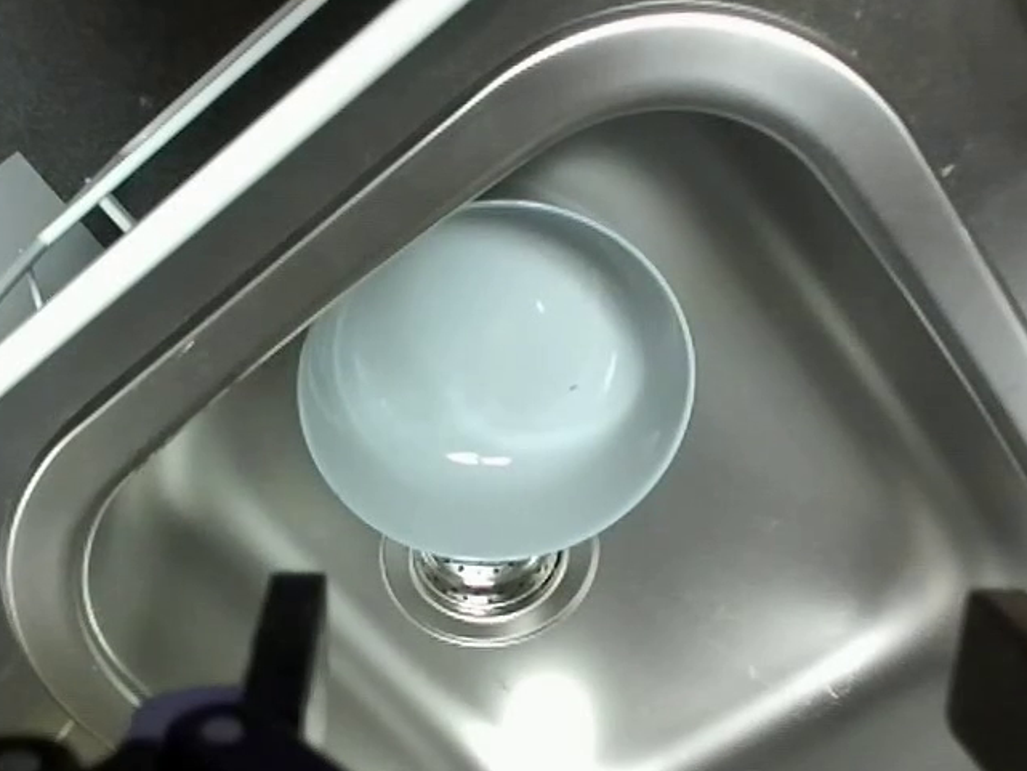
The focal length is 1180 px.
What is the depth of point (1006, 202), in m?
0.454
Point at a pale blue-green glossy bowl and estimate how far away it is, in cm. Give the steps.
Position in the image: (499, 383)
Opposite edges: (346, 507), (659, 273)
Size in the image = sqrt((659 - 346)^2 + (507 - 273)^2) = 391 px
Actual size: about 18.5 cm
Distance = focal length * actual size / size in the image = 1180 * 18.5 / 391 = 55.8 cm
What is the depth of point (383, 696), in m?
0.698
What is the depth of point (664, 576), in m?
0.660
